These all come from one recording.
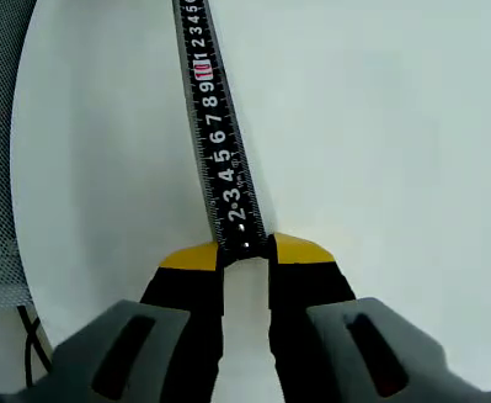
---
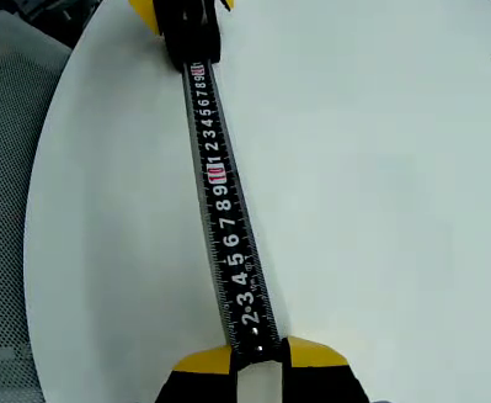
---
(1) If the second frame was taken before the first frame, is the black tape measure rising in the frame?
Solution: yes
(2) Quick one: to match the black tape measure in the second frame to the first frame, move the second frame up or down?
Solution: up
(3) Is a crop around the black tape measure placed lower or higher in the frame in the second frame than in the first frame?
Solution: lower
